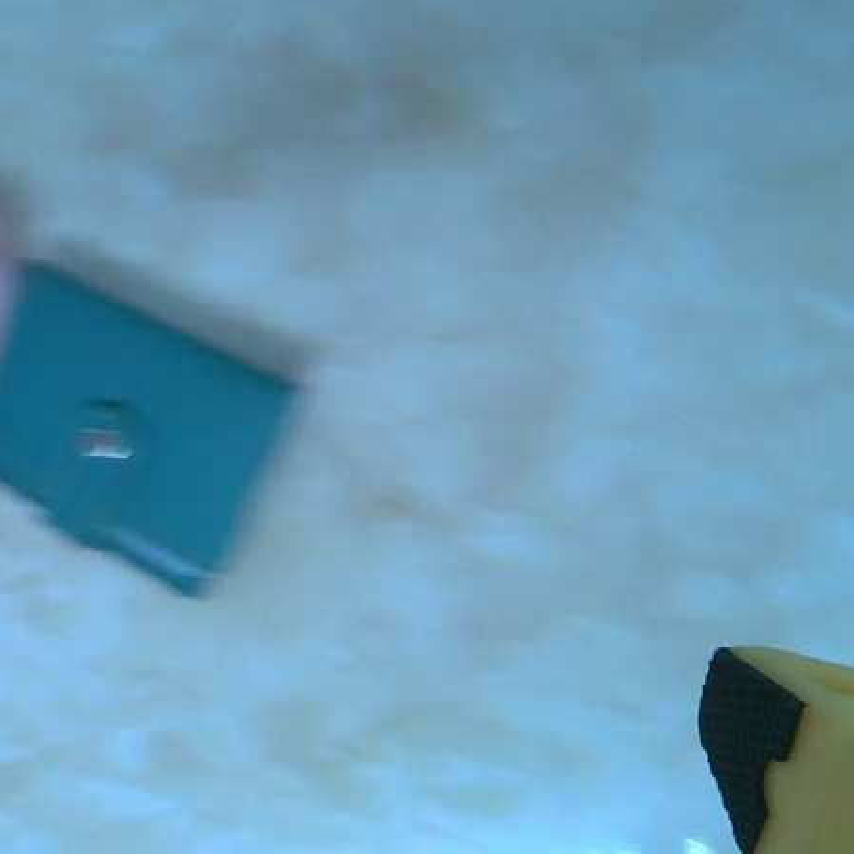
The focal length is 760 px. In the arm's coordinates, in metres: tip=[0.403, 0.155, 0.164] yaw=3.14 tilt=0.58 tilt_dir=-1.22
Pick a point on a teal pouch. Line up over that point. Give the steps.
Teal pouch: pixel (129, 429)
Going straight down, the gripper lands at: (442, 555)
Gap right in the picture ≈ -0.099 m
Gap up in the picture ≈ 0.041 m
Picture right, in the arm's axes = (cos(yaw), sin(yaw)) = (cos(3.14), sin(3.14)) = (-1.000, 0.002)
Picture up, in the arm's axes = (-sin(yaw), cos(yaw)) = (-0.002, -1.000)
Move = gap right · picture right + gap up · picture up = -0.099 · (-1.000, 0.002) + 0.041 · (-0.002, -1.000) = (0.099, -0.041) m
New position = tip + move = (0.403, 0.155) + (0.099, -0.041) = (0.502, 0.114) m
Distance to move = √(0.099² + (-0.041)²) = 0.107 m
Lined up to begin with (within 0.02 m)? 0.107 ≥ 0.02, so no
